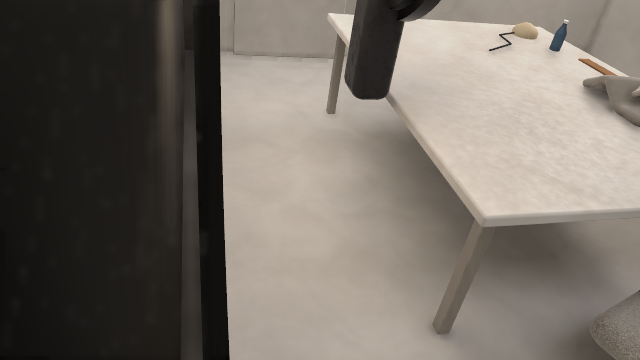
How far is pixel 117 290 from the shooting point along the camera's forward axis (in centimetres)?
46.2

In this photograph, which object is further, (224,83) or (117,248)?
(224,83)

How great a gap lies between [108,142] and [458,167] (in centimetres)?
150.5

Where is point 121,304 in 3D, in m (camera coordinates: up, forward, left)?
(-0.128, 0.483, 0.204)

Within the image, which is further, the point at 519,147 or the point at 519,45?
the point at 519,45

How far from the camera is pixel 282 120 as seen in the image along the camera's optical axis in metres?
3.404

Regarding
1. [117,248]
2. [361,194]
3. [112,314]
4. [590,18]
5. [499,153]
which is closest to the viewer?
[112,314]

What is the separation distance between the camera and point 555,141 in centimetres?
204.5

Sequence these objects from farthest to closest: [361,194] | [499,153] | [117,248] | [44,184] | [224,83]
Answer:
[224,83] → [361,194] → [499,153] → [117,248] → [44,184]

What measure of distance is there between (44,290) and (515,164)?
1833mm

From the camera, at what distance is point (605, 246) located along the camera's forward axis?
2664 mm

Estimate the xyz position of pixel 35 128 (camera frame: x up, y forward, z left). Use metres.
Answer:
(0.026, 0.239, 0.145)

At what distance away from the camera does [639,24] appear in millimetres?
4625

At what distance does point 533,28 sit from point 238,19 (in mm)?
2396

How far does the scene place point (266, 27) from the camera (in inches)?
166.61

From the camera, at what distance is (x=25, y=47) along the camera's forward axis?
22.8cm

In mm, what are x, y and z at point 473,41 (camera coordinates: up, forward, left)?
(920, 3122, -1020)

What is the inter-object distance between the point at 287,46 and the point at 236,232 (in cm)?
251.2

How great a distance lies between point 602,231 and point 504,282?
0.909 m

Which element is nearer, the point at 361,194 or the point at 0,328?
the point at 0,328

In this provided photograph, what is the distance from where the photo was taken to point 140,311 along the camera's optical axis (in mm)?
633

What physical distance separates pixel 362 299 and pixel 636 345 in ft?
3.422

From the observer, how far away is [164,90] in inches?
49.75
